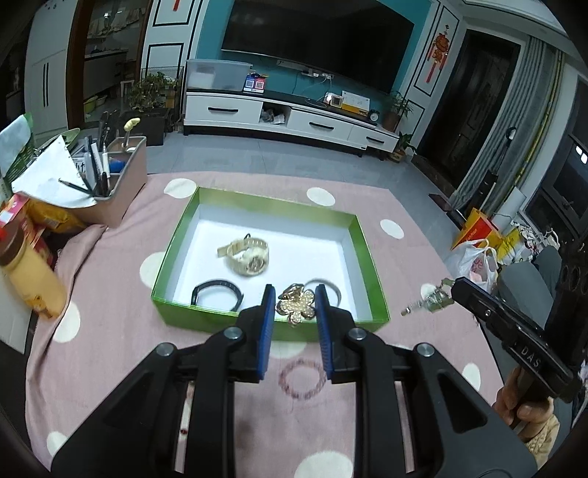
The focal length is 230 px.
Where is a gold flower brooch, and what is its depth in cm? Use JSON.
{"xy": [297, 304], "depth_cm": 11.3}
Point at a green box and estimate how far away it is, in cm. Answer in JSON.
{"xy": [364, 243], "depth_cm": 34.3}
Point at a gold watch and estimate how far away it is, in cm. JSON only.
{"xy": [248, 257], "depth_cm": 30.4}
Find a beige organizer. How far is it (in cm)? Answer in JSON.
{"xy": [121, 184], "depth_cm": 29.9}
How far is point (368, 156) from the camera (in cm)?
223.2
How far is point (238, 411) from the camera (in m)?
0.188
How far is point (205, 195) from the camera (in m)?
0.342
